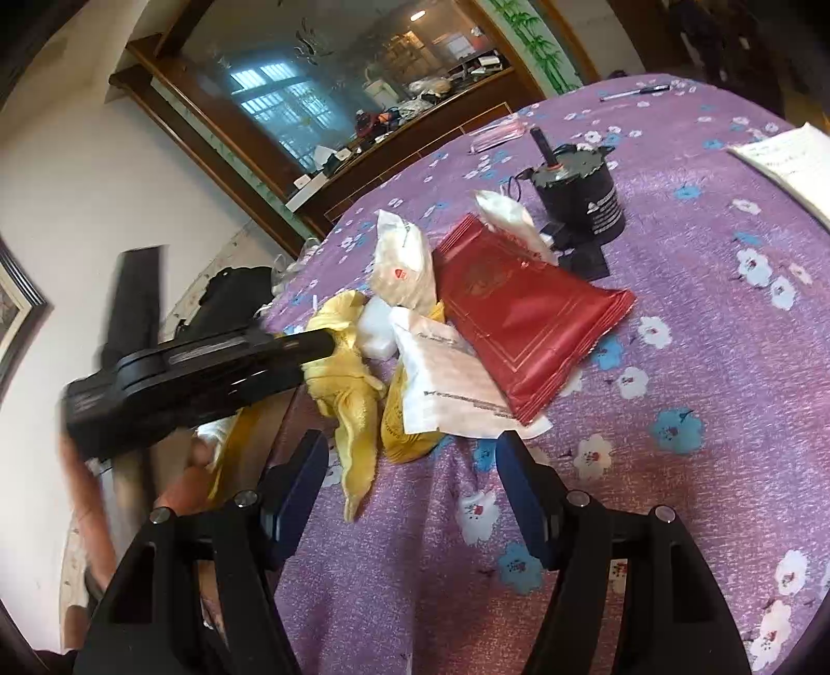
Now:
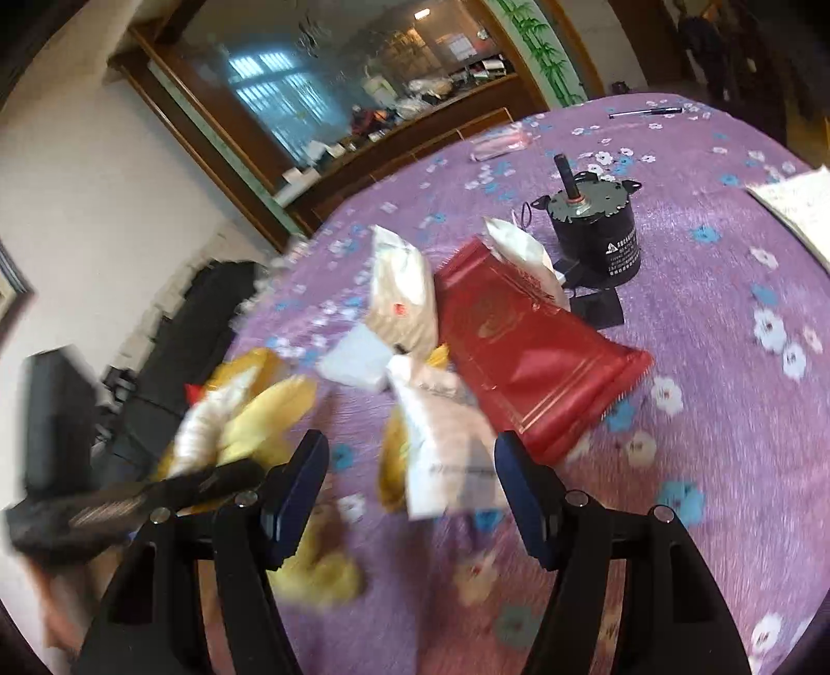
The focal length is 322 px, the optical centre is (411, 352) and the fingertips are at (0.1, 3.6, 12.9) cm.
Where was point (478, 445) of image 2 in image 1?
[472, 381]
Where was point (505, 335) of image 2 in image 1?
[495, 290]
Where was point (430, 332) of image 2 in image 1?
[429, 296]
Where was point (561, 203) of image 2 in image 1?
[543, 172]
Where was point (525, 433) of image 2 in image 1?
[518, 372]
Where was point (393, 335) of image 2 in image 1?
[395, 297]
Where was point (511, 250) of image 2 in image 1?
[498, 216]
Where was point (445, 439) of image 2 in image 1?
[440, 371]
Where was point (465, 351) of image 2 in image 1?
[461, 308]
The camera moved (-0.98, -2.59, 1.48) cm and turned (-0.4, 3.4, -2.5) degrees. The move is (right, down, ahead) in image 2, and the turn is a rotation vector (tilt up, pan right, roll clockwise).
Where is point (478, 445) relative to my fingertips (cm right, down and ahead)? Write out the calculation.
Same point in image 1: (472, 381)
Lens distortion: small
Corrected for the turn = (472, 381) rotated by (0.4, -3.4, 2.5) degrees = (451, 381)
Disparity in y = 381 - 445 = -64 px
Pixels from centre = 381 - 352 = 29 px
Depth = (focal length * move down - pixels from centre * move ahead) / disparity = (322 * (-2.59) - 29 * 1.48) / (-64) = (-833.98 - 42.92) / (-64) = -876.9 / (-64) = 13.7 cm
Right of the camera: about 3.0 cm
Down from the camera: about 4.2 cm
From the fingertips = (right, down, depth) - fingertips = (3.0, 4.2, 13.7) - (0.1, 3.6, 12.9) = (2.9, 0.6, 0.8) cm
Between the fingers? maybe
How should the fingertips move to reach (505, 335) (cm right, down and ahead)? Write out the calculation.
Same point in image 1: (495, 290)
Lens distortion: small
Corrected for the turn = (495, 290) rotated by (0.4, -3.4, 2.5) degrees = (478, 292)
Disparity in y = 292 - 335 = -43 px
Pixels from centre = 292 - 352 = -60 px
Depth = (focal length * move down - pixels from centre * move ahead) / disparity = (322 * (-2.59) - (-60) * 1.48) / (-43) = (-833.98 - (-88.8)) / (-43) = -745.18 / (-43) = 17.3 cm
Right of the camera: about 5.2 cm
Down from the camera: about -1.0 cm
From the fingertips = (right, down, depth) - fingertips = (5.2, -1.0, 17.3) - (0.1, 3.6, 12.9) = (5.1, -4.6, 4.4) cm
Between the fingers? no
